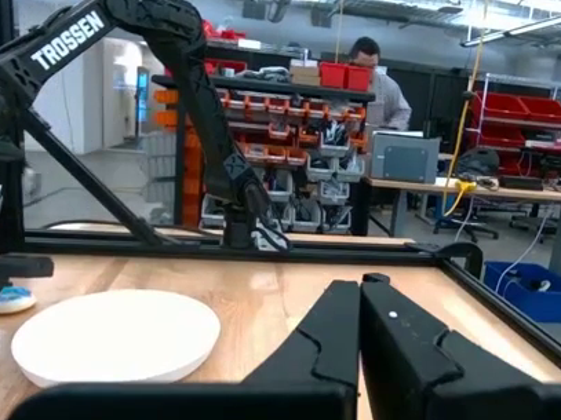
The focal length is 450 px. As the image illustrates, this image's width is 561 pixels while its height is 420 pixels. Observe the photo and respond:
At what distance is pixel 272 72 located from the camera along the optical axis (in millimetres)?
2389

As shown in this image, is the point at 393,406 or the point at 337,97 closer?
the point at 393,406

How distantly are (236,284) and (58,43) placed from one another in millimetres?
379

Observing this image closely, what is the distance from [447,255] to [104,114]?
4.753 meters

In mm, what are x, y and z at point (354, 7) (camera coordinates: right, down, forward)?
(845, -2279, 4978)

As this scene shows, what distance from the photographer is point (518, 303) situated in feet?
8.254

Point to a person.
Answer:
(383, 95)

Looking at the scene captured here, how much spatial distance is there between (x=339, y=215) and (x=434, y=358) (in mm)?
2458

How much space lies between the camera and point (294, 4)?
198.30 inches

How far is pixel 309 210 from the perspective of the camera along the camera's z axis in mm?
2505

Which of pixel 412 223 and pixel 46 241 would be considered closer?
pixel 46 241

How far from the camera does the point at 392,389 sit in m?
0.071

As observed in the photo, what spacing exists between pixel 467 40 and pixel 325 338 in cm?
569.1

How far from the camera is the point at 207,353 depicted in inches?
17.73

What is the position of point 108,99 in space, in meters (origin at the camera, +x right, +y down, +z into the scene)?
(-1.831, -1.178, 4.918)

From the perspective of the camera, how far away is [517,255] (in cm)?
334.4

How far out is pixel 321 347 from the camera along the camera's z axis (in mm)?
66

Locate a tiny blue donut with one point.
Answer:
[7, 299]

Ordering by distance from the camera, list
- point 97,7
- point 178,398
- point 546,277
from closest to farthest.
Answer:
point 178,398
point 97,7
point 546,277
